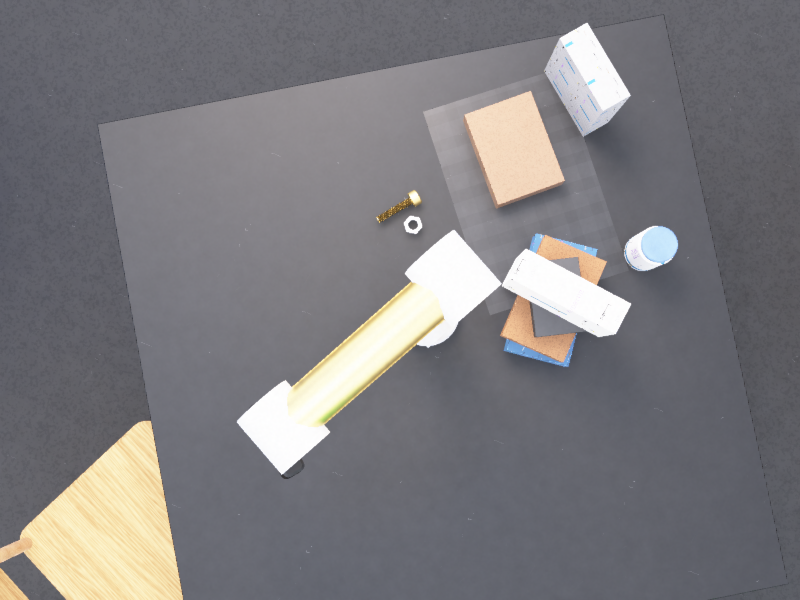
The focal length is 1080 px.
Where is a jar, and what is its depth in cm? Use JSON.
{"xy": [651, 248], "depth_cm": 199.1}
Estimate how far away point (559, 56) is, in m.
2.013
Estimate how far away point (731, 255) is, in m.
2.969
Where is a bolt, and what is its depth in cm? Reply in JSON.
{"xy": [401, 206], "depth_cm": 212.6}
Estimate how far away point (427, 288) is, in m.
1.548
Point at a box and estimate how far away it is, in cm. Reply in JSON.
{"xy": [513, 149], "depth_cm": 210.4}
